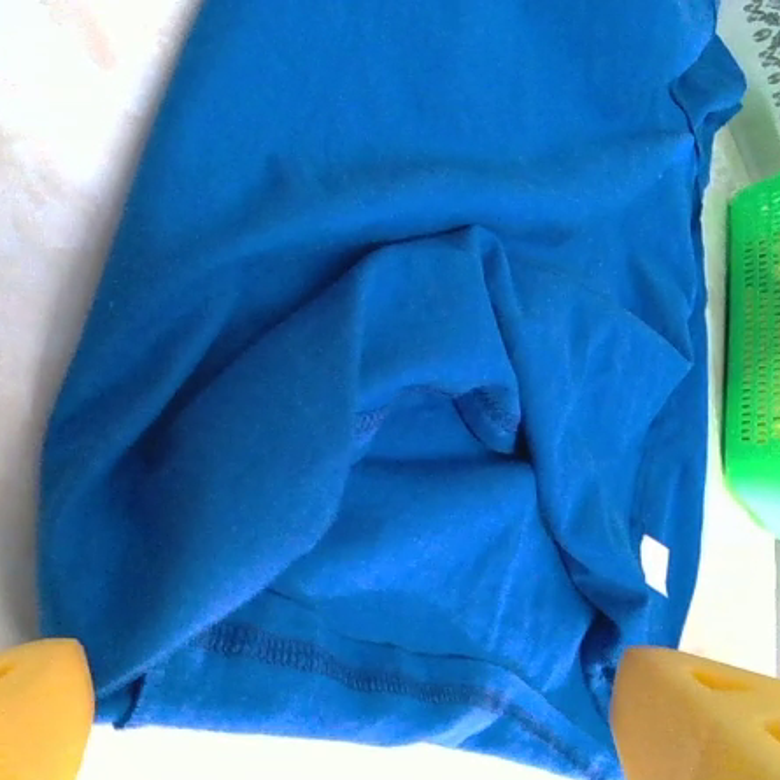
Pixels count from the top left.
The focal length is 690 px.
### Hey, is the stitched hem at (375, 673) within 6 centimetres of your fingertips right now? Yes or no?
No

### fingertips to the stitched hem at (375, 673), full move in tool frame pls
Right by 0.8 centimetres, then down by 9.6 centimetres, then forward by 9.4 centimetres

